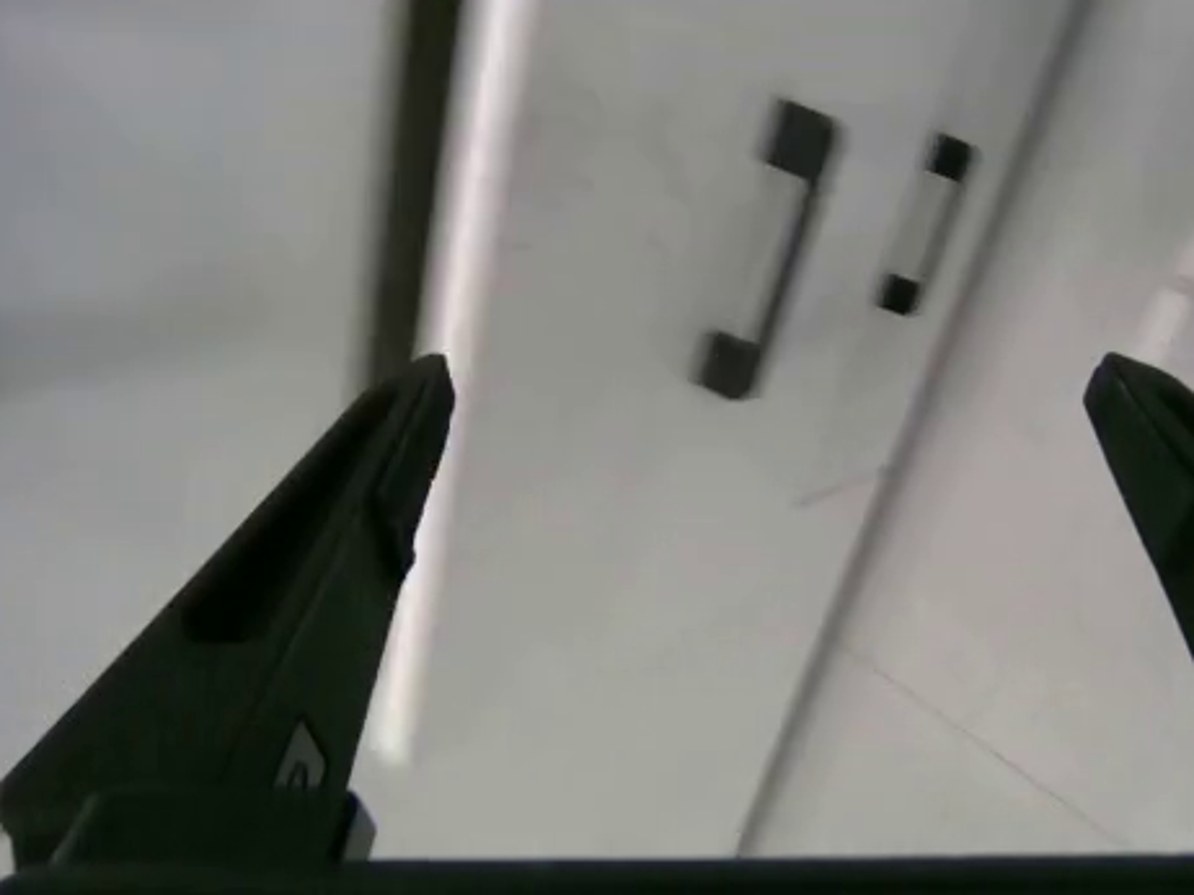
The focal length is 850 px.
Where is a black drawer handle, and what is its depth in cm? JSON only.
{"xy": [921, 236], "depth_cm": 41.6}
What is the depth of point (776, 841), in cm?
67.8
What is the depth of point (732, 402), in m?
0.366
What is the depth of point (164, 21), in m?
0.173
